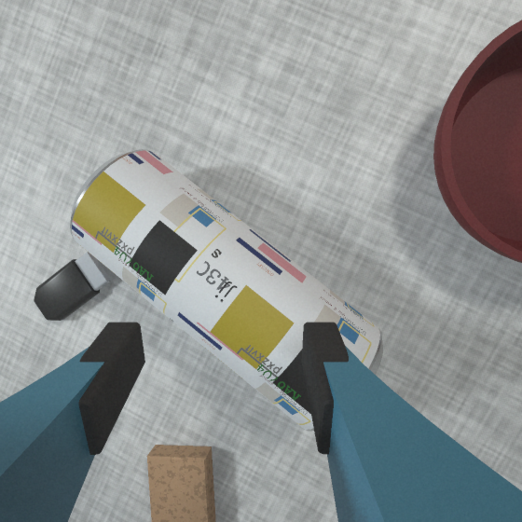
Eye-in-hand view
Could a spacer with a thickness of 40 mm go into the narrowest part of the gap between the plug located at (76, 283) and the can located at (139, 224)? no
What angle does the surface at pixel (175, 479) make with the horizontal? ~0 deg
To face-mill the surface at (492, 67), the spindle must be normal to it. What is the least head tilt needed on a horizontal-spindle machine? ~24 deg
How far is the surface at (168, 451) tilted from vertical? ~0 deg
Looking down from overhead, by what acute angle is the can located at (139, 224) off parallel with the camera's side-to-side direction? ~38 deg
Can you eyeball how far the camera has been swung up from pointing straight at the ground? ~8 deg
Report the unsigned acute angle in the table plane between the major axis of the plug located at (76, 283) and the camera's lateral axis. ~35 deg
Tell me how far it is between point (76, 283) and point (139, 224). ~80 mm
